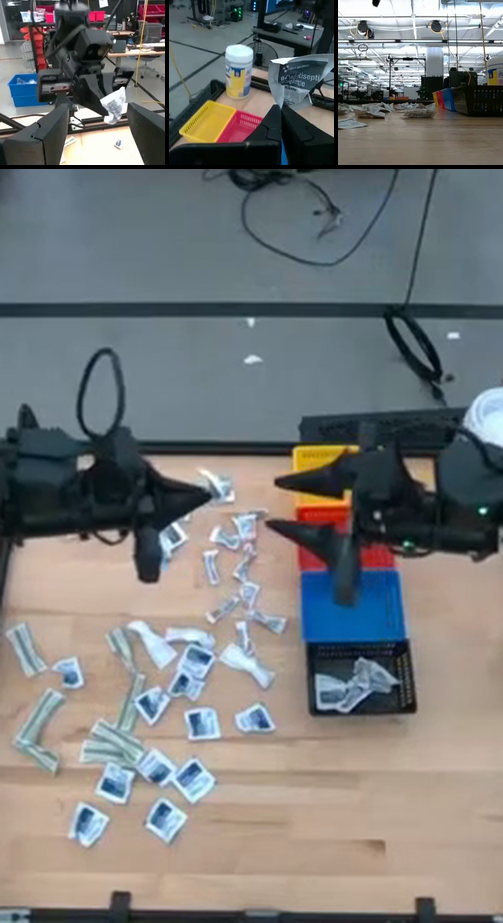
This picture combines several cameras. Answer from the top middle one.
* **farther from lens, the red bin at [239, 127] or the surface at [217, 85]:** the surface at [217, 85]
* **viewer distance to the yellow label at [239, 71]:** 56.9cm
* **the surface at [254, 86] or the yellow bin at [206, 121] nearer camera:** the yellow bin at [206, 121]
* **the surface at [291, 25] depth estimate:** 118.9cm
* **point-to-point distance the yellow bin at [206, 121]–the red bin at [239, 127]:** 11.9cm
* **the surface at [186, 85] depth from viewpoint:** 208.8cm
